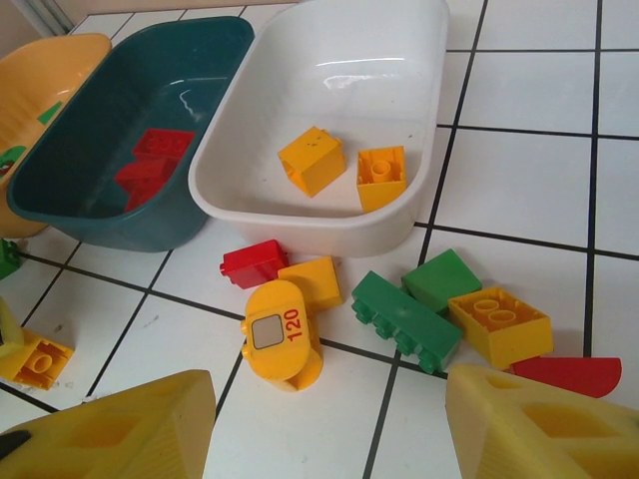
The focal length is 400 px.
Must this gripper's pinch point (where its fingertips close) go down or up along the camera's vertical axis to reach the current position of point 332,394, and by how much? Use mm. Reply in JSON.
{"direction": "down", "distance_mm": 57}

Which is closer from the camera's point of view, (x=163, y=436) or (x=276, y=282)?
(x=163, y=436)

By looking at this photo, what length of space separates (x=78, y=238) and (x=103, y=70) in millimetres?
180

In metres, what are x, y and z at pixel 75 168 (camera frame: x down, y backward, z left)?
(-0.071, -0.365, 0.227)

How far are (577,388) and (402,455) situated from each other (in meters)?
0.094

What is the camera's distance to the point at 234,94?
312mm

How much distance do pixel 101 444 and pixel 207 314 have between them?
22.2 cm

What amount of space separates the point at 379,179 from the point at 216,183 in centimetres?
12.1

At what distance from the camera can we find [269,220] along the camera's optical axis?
23.7 centimetres

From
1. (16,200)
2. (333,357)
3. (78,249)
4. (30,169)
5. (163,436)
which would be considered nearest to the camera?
(163,436)

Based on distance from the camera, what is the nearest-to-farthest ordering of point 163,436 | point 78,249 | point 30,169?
point 163,436
point 30,169
point 78,249

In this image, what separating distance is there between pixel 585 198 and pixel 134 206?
345 millimetres

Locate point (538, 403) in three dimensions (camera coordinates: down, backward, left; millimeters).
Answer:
(28, -69, -39)

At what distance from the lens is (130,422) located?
0.226 feet

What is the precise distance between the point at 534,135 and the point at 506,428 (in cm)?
29.6

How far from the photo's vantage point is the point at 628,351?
0.213m

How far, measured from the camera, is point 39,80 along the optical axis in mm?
474

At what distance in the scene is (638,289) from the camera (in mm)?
228

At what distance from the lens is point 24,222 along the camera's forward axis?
35.6 centimetres

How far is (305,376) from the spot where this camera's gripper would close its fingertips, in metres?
0.151

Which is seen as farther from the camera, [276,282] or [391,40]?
[391,40]

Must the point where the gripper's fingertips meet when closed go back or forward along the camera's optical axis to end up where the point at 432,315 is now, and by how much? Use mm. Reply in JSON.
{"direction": "forward", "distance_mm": 124}

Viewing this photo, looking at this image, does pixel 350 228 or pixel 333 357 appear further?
pixel 333 357

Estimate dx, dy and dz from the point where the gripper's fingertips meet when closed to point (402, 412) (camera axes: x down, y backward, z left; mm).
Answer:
(62, -131, -46)

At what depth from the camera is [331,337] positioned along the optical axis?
25.6cm

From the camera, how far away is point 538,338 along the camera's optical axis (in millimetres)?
190

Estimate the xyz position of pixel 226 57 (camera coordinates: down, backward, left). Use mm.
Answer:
(-193, -405, 96)
